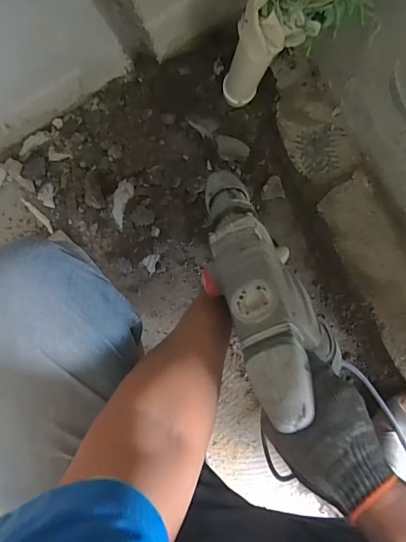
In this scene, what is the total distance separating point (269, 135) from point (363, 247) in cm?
26.0

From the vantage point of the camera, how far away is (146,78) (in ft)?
2.08

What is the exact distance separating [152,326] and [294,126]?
1.402ft

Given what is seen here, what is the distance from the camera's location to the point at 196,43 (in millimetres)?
630

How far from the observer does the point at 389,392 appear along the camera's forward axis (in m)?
0.71

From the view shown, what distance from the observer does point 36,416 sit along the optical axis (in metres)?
0.30

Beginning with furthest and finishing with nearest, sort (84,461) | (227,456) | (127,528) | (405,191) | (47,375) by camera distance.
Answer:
1. (227,456)
2. (405,191)
3. (47,375)
4. (84,461)
5. (127,528)

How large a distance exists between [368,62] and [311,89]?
0.15m

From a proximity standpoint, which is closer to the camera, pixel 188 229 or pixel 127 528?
pixel 127 528

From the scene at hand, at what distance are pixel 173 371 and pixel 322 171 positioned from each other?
0.48 m

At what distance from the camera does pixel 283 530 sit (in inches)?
14.75

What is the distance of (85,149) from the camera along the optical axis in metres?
0.65

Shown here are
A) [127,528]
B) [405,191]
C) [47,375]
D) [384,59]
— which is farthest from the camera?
[405,191]

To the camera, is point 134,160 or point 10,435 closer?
point 10,435

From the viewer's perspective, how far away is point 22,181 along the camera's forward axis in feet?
2.13

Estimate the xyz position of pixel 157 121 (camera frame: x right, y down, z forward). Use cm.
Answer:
(-7.5, -24.8, 62.8)

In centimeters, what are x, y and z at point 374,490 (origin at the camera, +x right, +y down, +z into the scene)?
(13.0, 16.6, 28.7)

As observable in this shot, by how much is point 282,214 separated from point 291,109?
18.2 centimetres

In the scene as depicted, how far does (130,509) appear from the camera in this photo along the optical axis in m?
0.20

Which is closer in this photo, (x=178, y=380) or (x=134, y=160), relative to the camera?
(x=178, y=380)

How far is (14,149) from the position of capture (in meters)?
0.64

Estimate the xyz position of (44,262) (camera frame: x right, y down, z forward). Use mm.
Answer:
(-129, -7, 309)

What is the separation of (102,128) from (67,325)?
439 mm
